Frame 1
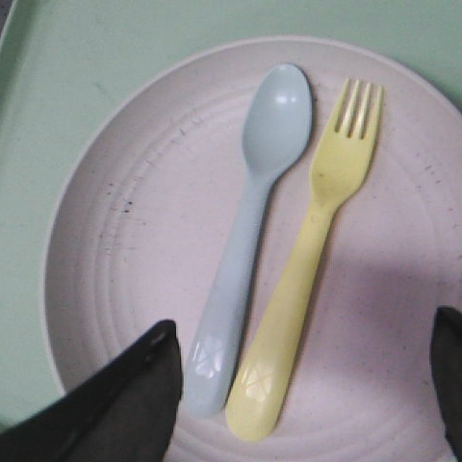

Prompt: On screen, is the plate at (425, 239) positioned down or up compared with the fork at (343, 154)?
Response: Down

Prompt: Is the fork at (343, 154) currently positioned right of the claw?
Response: Yes

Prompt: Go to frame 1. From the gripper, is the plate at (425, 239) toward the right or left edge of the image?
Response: Right

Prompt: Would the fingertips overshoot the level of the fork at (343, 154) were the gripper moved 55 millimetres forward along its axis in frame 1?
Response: No

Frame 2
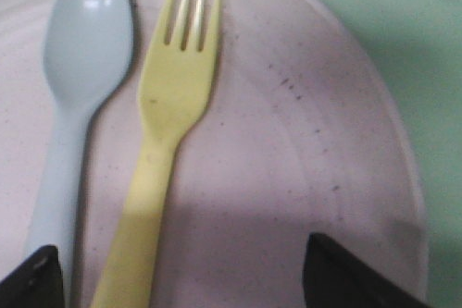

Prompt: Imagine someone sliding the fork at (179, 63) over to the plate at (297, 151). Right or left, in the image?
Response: Right

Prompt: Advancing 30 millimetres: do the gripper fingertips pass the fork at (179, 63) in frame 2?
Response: No

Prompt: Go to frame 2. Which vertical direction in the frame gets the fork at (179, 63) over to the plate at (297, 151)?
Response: Down

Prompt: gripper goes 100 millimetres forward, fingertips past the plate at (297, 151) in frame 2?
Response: Yes

